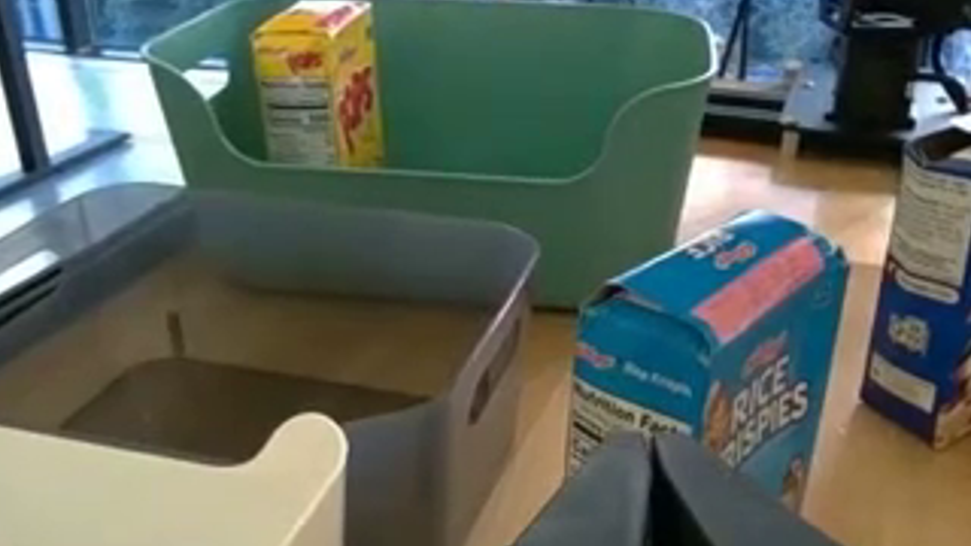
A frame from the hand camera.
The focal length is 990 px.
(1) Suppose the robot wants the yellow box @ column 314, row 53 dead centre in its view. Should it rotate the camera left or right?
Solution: left
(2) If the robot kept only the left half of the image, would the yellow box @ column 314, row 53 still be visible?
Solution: yes
